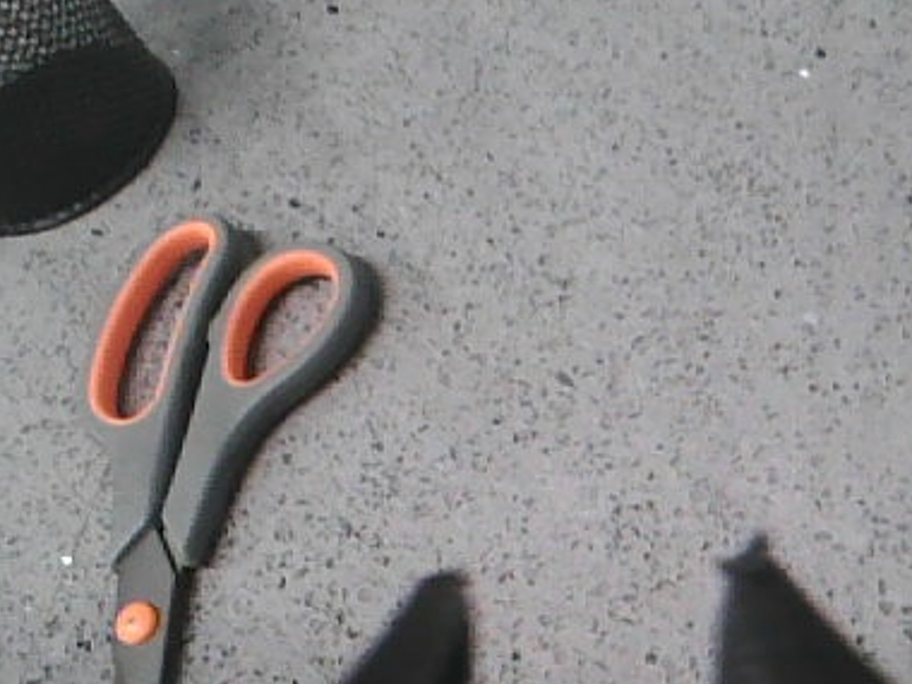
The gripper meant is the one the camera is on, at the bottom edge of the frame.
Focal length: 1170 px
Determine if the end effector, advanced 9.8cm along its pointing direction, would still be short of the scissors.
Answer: yes
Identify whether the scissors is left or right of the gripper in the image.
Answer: left
